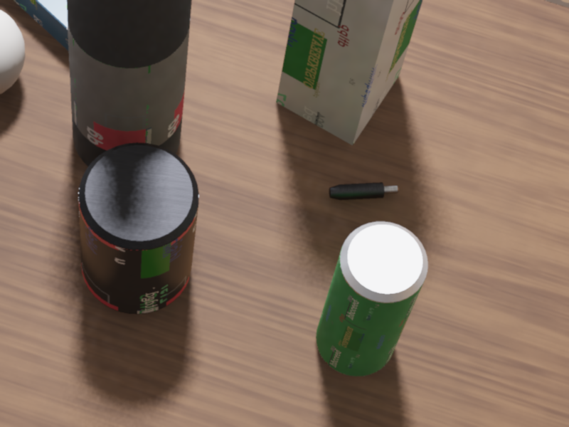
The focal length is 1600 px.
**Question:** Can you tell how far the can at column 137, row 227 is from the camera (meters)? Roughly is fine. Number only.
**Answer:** 0.97

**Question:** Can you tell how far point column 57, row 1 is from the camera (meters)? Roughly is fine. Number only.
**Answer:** 1.13

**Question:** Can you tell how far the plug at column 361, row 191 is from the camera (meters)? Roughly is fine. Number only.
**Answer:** 1.11

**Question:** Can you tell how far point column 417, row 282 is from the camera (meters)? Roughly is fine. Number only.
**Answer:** 0.95

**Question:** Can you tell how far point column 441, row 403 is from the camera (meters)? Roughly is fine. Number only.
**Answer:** 1.06

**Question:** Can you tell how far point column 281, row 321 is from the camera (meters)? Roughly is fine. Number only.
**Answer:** 1.07

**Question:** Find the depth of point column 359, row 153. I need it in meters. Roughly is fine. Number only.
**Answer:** 1.13

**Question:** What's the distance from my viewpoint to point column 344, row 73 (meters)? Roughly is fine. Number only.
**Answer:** 1.06

